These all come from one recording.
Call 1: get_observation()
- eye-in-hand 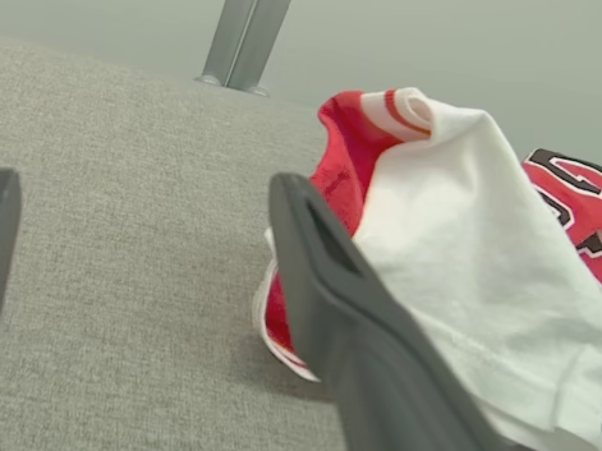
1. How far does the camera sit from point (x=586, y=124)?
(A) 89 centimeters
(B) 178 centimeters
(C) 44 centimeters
(A)
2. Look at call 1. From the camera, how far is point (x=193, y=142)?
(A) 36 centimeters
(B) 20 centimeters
(A)
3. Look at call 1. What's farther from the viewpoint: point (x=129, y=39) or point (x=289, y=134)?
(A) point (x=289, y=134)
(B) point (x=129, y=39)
(B)
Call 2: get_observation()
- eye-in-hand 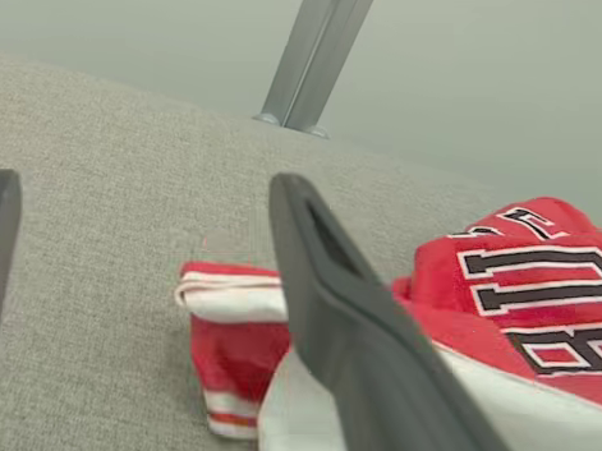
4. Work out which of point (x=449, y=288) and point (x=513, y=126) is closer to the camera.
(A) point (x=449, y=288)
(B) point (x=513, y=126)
(A)
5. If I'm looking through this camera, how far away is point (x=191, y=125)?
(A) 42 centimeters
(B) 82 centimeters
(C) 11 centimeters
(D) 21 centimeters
(A)
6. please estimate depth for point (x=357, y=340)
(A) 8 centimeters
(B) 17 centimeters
(A)
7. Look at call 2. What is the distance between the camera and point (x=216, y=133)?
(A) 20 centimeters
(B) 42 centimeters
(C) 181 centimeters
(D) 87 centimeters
(B)
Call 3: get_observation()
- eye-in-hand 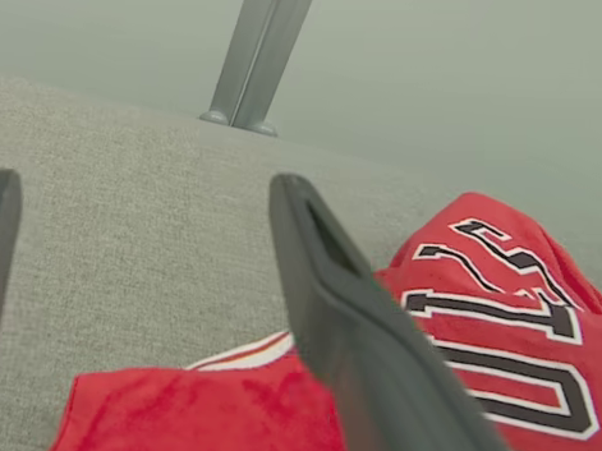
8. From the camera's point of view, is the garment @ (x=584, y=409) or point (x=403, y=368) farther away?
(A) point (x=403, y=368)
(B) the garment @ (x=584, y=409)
(B)
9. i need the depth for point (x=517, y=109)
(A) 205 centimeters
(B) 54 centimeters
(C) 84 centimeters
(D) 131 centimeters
(C)
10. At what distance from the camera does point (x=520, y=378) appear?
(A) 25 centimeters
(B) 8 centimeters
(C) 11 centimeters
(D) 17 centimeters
(A)
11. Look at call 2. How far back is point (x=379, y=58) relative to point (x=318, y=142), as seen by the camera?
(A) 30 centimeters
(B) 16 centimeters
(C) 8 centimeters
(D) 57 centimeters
(A)
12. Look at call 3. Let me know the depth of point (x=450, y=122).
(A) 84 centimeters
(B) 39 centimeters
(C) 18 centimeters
(A)
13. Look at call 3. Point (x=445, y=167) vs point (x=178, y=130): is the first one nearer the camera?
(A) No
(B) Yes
(A)
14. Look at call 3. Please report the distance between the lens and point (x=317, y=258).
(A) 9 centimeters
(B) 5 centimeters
(A)
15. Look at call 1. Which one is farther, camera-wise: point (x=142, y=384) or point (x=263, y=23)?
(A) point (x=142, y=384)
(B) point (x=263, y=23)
(B)
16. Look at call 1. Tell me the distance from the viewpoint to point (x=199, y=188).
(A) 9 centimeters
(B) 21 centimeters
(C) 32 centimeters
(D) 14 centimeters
(C)
